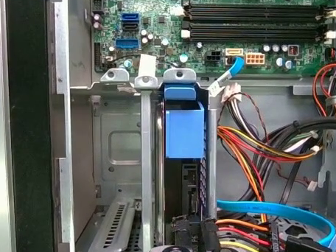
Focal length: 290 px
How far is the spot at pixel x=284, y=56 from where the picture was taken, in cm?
It's about 29.8cm away.
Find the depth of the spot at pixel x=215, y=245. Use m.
Roughly 0.123m from the viewpoint.
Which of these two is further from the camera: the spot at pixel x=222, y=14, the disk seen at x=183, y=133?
The spot at pixel x=222, y=14 is further away.
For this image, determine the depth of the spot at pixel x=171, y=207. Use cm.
16.8cm or so.
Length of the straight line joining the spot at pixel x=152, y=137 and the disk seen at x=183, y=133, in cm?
About 1.9cm.
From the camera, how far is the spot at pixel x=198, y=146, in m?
I'd say 0.161m.
